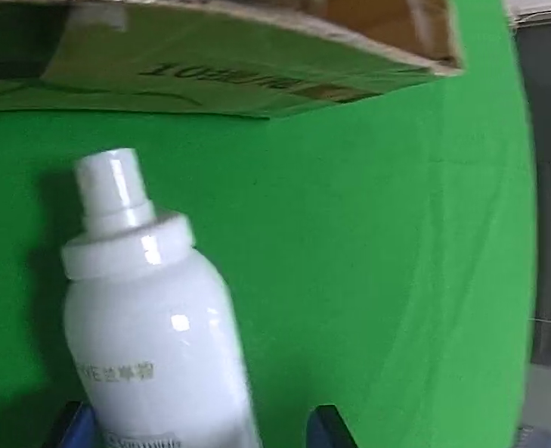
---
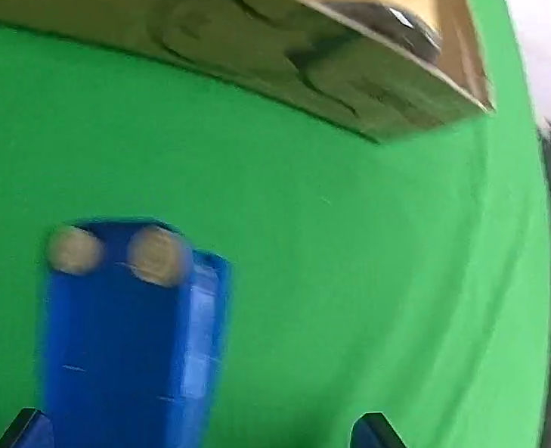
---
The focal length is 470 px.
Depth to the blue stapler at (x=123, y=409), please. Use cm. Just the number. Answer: 12.5
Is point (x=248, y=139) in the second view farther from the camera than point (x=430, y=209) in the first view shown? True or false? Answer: false
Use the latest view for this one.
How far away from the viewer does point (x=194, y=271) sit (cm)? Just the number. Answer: 12.7
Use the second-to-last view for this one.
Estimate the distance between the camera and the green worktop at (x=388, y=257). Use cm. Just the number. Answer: 24.6
